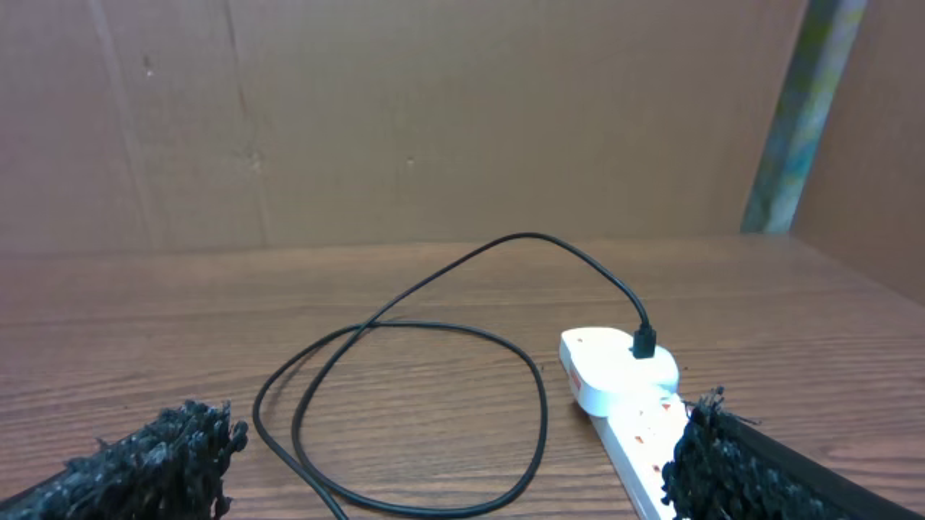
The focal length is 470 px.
Please estimate the fingertips' distance from the white adapter.

242 millimeters.

